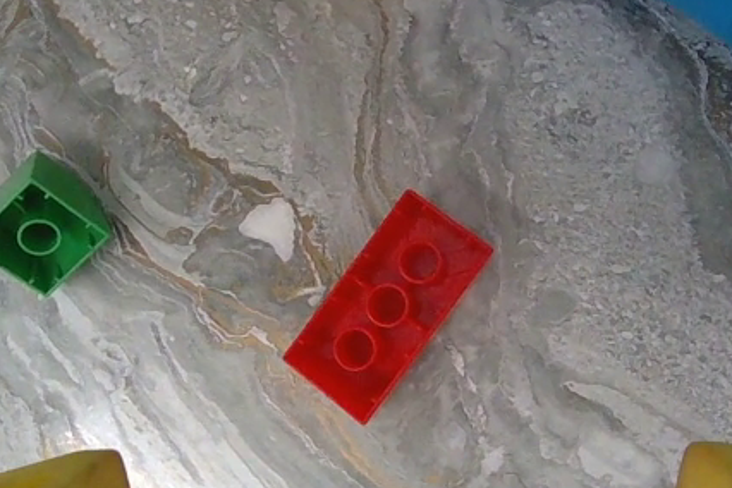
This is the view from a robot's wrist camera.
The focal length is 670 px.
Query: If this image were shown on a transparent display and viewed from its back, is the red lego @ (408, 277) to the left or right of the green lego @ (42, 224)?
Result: Left
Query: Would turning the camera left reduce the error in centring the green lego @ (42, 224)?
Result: Yes
